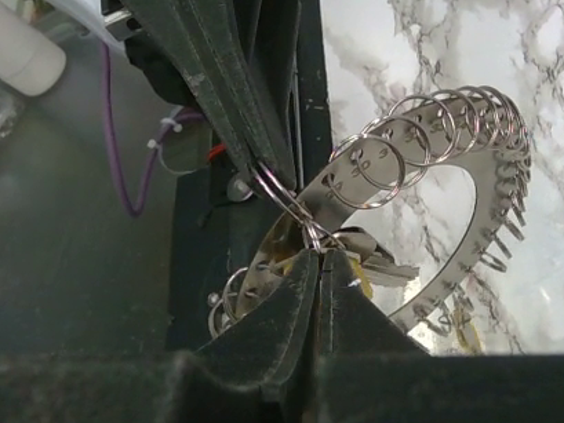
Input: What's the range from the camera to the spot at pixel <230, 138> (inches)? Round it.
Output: The camera is 6 in from the spot at pixel <230, 138>.
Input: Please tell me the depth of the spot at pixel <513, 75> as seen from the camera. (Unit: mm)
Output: Close to 399 mm.
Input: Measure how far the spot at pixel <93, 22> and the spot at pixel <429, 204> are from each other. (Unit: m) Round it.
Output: Just about 0.29 m.
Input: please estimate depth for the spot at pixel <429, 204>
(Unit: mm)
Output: Roughly 392 mm.
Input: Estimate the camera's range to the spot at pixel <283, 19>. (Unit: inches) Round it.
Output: Its depth is about 7 in.
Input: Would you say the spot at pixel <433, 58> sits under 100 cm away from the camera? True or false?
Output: true
